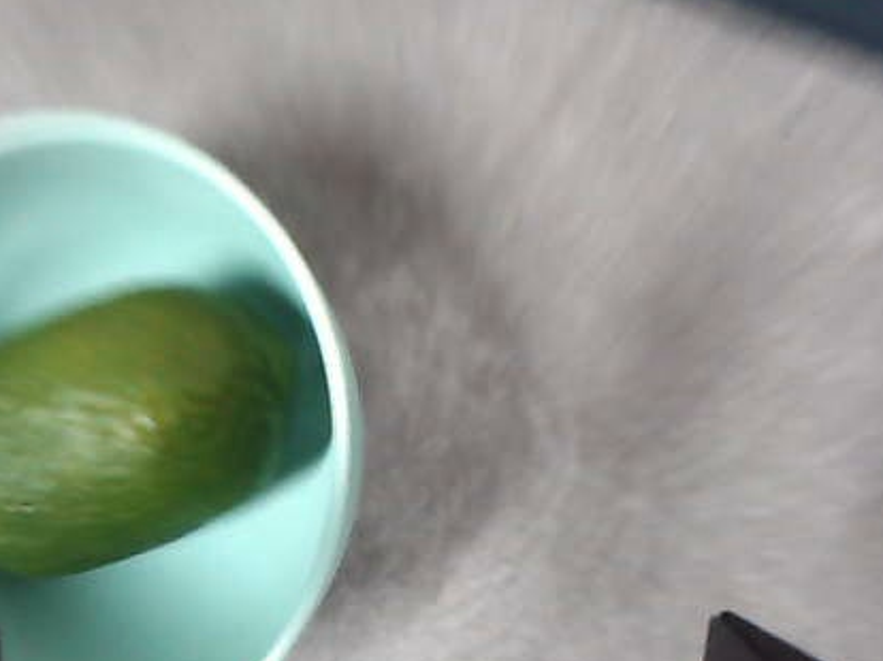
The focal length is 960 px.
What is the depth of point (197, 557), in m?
0.218
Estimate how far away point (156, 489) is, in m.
0.179
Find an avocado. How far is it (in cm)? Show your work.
Position in the image: (114, 429)
Edges: (65, 311), (159, 545)
Size in the image = √((159 − 65)² + (545 − 311)²) = 252 px
Actual size ≈ 4.9 cm
Distance from the camera = focal length × actual size ÷ size in the image = 960 × 4.9 ÷ 252 = 18.7 cm
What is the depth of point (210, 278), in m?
0.215
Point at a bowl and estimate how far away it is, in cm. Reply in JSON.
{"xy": [15, 227], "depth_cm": 20.8}
